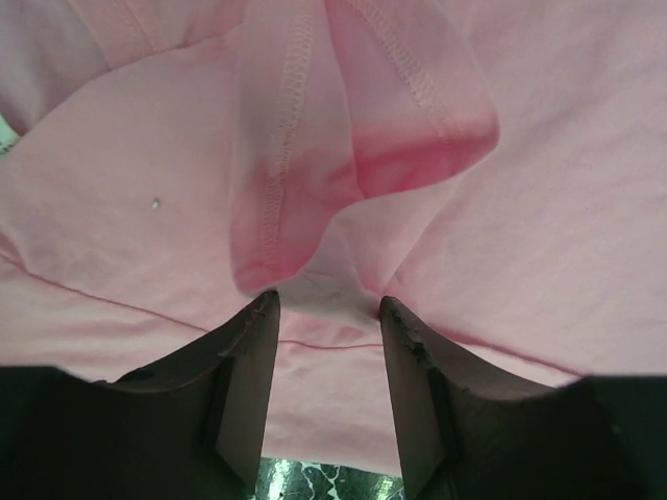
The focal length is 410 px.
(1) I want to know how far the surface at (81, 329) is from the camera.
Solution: 0.185 m.
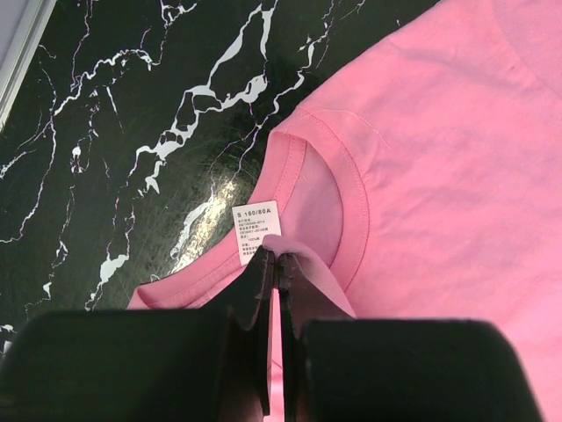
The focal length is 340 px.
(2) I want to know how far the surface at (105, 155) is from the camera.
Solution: 0.236 m.
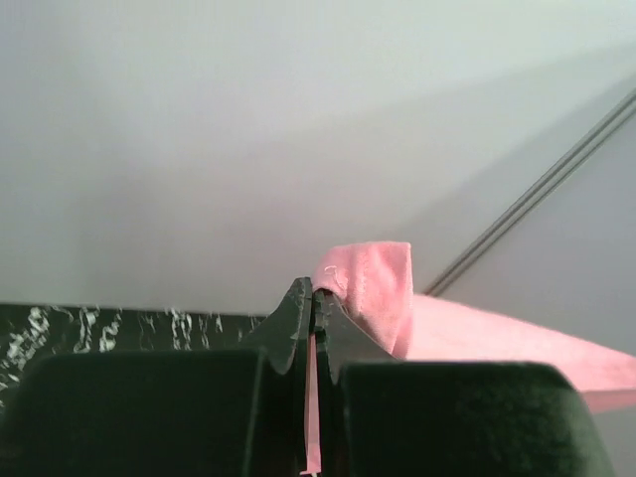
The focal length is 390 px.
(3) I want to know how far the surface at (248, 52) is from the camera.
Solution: 0.462 m.
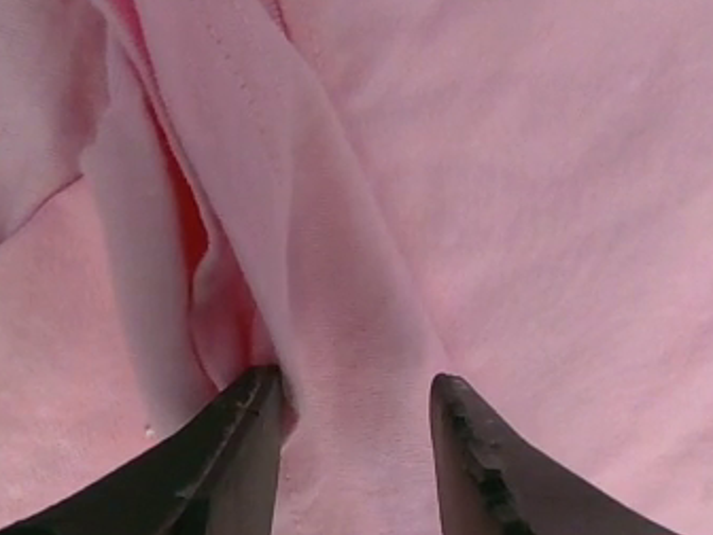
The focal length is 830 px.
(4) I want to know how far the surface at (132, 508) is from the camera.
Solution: 0.083 m.
